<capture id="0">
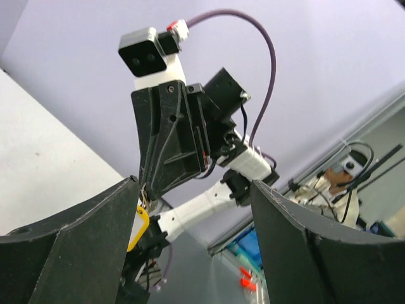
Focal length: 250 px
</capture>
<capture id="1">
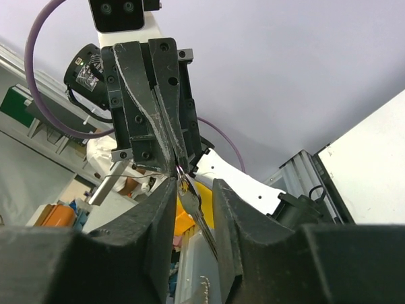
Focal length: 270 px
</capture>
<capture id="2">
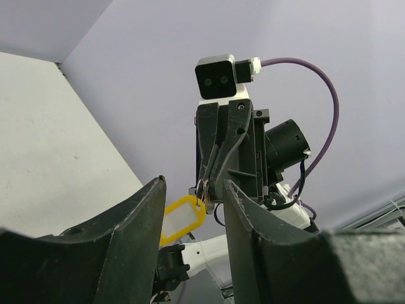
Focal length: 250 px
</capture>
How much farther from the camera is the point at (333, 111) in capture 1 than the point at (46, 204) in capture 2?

15cm

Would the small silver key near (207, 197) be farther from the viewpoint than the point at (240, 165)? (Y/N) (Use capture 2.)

N

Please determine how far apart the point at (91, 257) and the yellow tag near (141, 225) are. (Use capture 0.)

11cm

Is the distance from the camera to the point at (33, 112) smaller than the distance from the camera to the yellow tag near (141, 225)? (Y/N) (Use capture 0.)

N

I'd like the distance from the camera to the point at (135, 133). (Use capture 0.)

87cm

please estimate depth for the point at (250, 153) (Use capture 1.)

79cm

